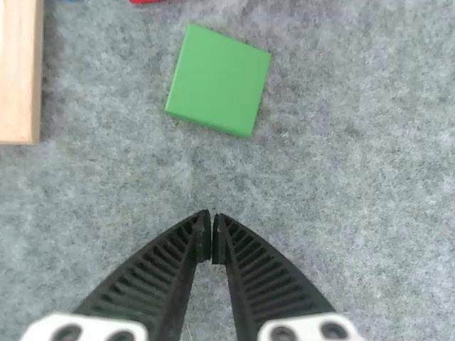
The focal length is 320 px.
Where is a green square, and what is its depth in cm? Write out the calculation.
Location: (217, 79)
Opposite edges: (174, 68), (262, 92)
Size in pixels = sqrt((262 - 174)^2 + (92 - 68)^2) = 91 px
Real size: about 3.5 cm
Depth = focal length * real size / size in pixels = 320 * 3.5 / 91 = 12.3 cm
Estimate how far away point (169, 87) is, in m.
0.13
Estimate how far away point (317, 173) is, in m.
0.14
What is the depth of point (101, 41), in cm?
12.4
